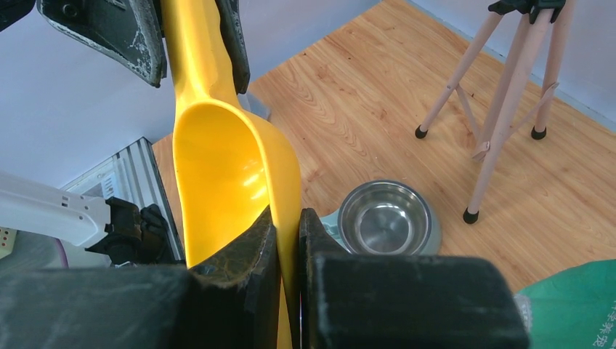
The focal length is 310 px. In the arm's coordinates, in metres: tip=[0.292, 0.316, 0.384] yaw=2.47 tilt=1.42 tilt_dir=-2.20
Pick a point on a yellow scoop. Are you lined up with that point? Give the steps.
Yellow scoop: at (234, 154)
Where the gripper would land if lowered straight down: (292, 210)
Error right in the picture ≈ -0.027 m
Error up in the picture ≈ 0.027 m
Picture right, in the arm's axes = (cos(yaw), sin(yaw)) = (cos(2.47), sin(2.47)) = (-0.783, 0.622)
Picture up, in the arm's axes = (-sin(yaw), cos(yaw)) = (-0.622, -0.783)
Move = error right × picture right + error up × picture up = -0.027 × (-0.783, 0.622) + 0.027 × (-0.622, -0.783) = (0.004, -0.038) m
Target = tip + move = (0.292, 0.316) + (0.004, -0.038) = (0.296, 0.278) m
Distance to move = √(0.004² + (-0.038)²) = 0.038 m
Lined up (within 0.02 m)? 0.038 ≥ 0.02, so no
